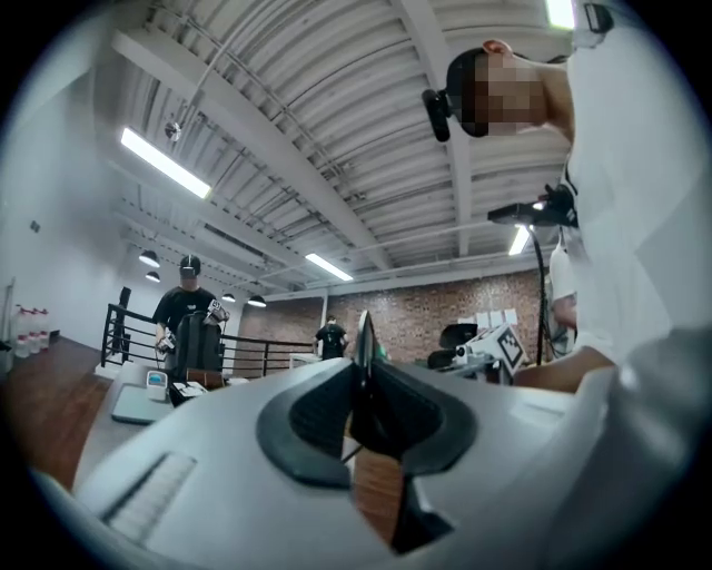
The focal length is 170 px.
1. How far is point column 335, row 208 from point column 217, row 205? (Unit: meters) Just the number.
2.19
2. Which one is closer to the lens, point column 450, row 236 or point column 246, row 165, in this image?
point column 246, row 165
3. Report the depth value at point column 408, row 218. (Unit: meters) Just the number.
2.63
4. Can you measure point column 450, row 236 to point column 246, row 165? (Unit: meters) Just the number.
3.51
5. Give me the direct distance from point column 453, row 210 to point column 428, row 187. (Unit: meters) Just the number.
0.64
